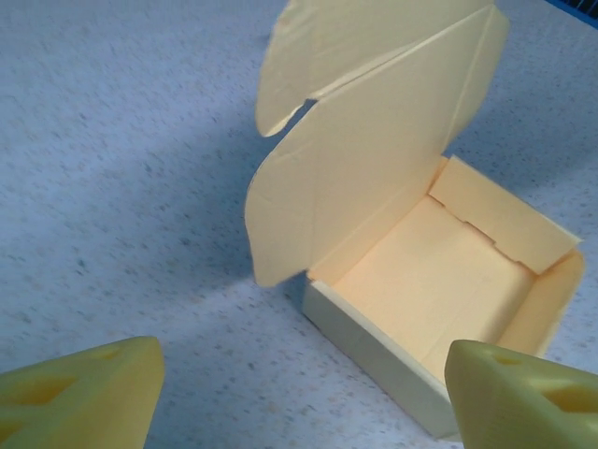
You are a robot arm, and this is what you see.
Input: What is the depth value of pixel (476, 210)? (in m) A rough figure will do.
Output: 0.27 meters, roughly.
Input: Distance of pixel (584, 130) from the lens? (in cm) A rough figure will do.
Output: The camera is 37 centimeters from pixel (584, 130).
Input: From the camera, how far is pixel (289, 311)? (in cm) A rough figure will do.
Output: It's roughly 23 centimeters from the lens.
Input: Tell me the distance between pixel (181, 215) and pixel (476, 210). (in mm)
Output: I'd say 215 millimeters.
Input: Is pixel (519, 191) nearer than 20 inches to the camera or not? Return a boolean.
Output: true
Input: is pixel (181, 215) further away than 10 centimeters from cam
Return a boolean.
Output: true
